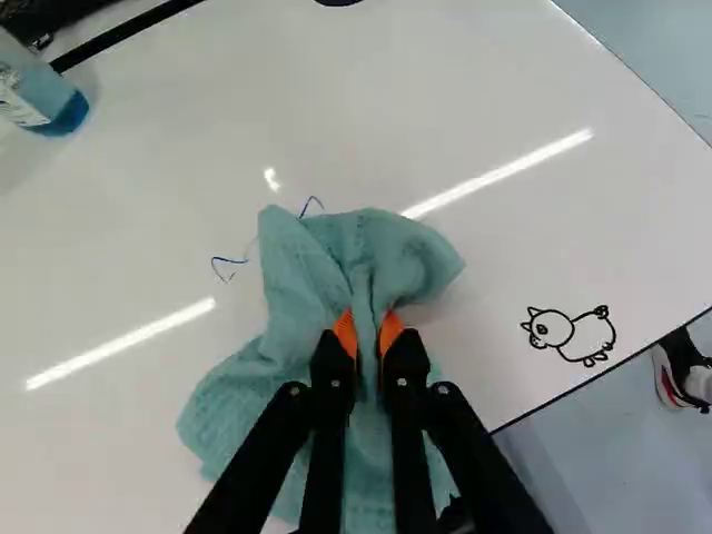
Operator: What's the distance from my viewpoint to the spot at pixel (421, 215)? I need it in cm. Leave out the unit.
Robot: 23.2
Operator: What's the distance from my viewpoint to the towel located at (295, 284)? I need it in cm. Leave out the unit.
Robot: 19.9
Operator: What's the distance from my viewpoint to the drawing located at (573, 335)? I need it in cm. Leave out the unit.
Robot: 19.4
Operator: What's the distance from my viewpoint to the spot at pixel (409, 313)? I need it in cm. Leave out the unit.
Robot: 21.0
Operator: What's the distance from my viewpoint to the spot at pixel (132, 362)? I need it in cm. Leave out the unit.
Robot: 21.7
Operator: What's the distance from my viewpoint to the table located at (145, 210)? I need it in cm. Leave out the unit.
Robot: 26.1
